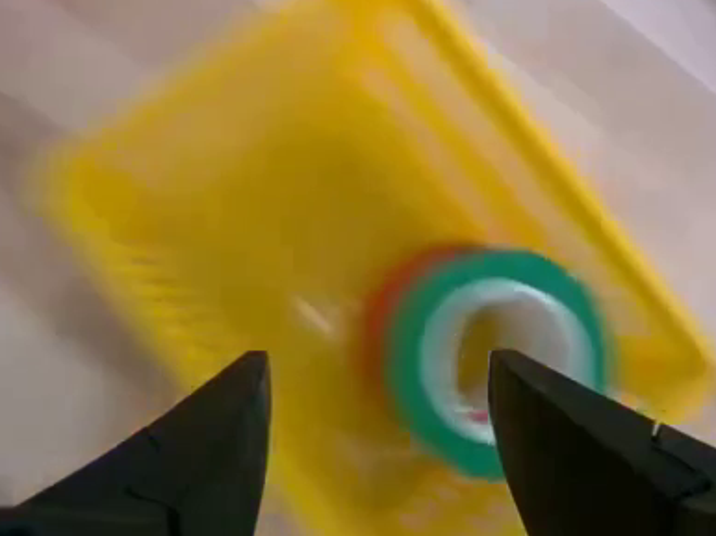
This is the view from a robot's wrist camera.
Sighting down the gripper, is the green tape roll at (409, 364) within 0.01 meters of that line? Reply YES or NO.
NO

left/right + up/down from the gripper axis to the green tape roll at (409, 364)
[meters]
right: 0.010 meters / down: 0.028 meters

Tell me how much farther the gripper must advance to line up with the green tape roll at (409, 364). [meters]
about 0.056 meters

